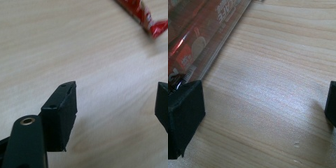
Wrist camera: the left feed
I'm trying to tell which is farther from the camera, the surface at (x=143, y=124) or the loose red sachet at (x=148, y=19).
the loose red sachet at (x=148, y=19)
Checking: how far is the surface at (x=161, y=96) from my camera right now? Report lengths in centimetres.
8.7 cm
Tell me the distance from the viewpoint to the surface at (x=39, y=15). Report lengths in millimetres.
188 mm
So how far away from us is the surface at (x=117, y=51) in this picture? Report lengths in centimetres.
15.4 cm
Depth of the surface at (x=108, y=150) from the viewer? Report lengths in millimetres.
107 mm
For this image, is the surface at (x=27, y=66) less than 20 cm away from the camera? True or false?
true
